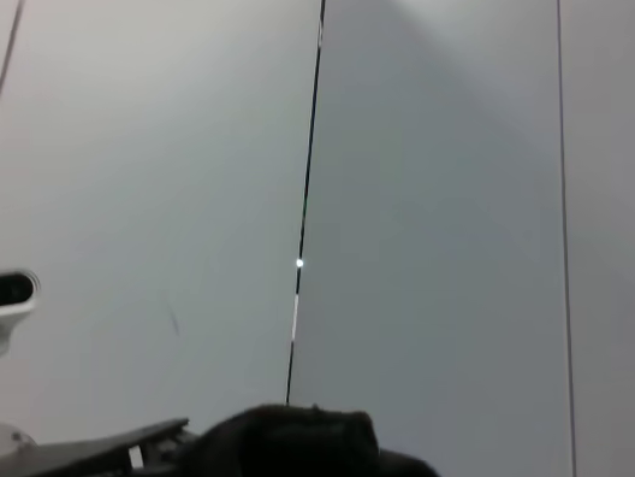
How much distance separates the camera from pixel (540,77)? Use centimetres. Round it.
73 centimetres
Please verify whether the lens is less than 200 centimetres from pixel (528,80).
yes
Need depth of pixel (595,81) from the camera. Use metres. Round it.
0.68 metres
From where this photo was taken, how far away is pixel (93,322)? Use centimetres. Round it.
80 centimetres
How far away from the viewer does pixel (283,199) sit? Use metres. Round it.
0.97 metres
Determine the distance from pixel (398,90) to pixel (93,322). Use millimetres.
447 millimetres
